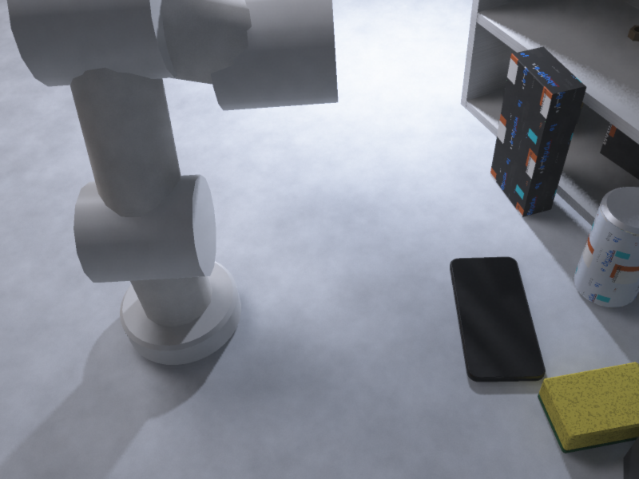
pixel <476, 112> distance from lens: 35.2 inches.
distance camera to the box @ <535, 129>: 26.6 inches.
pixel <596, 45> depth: 28.8 inches.
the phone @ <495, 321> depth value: 25.6 inches.
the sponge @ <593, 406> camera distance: 21.7 inches.
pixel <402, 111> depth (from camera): 36.4 inches.
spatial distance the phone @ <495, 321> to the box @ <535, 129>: 8.5 inches.
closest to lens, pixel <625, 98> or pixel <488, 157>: Pixel <625, 98>.
